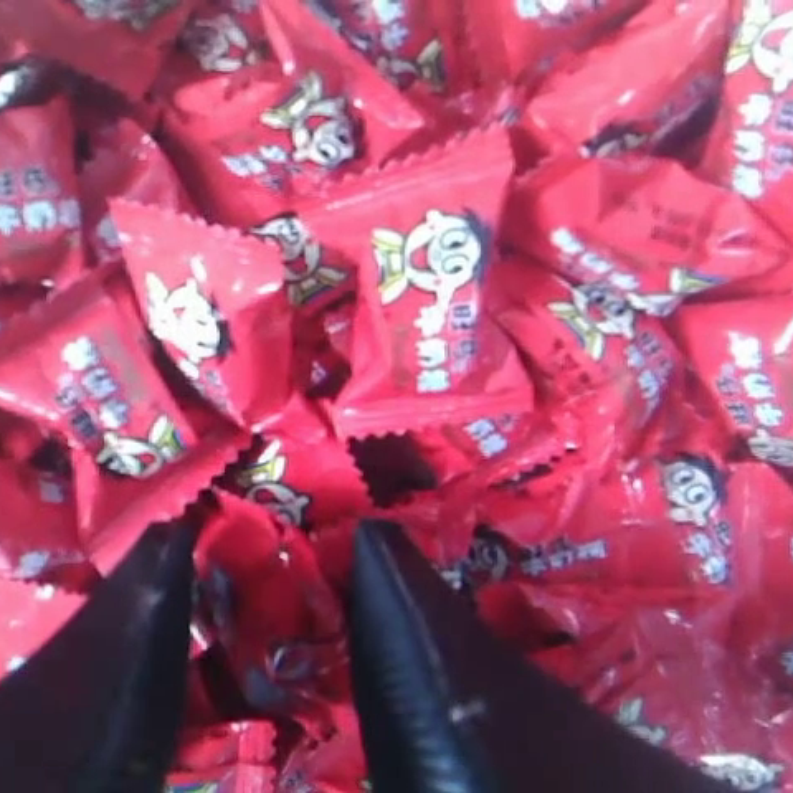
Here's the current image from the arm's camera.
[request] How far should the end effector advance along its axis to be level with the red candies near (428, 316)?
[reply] About 0.3 in
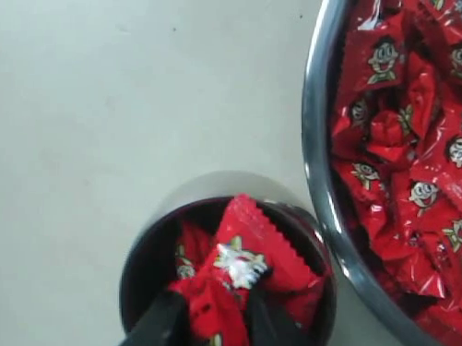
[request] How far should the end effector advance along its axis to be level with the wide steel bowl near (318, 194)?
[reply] About 2.5 in
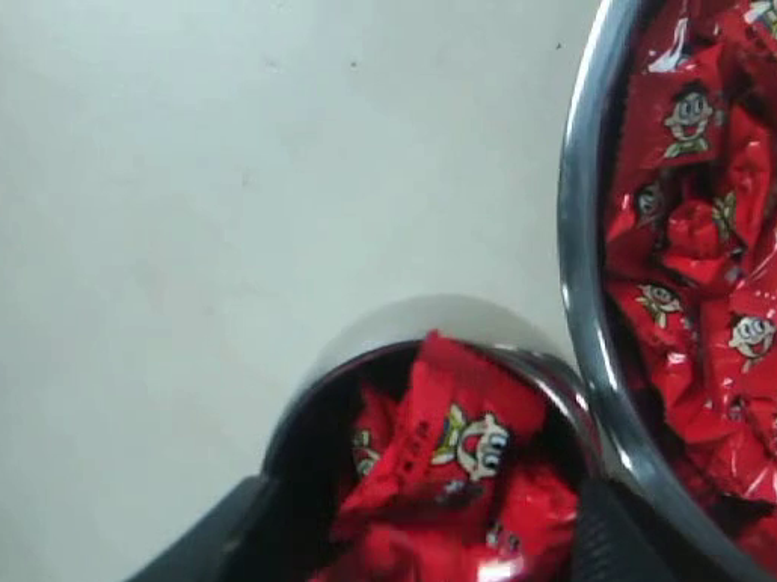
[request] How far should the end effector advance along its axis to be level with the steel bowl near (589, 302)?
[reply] About 2.5 in
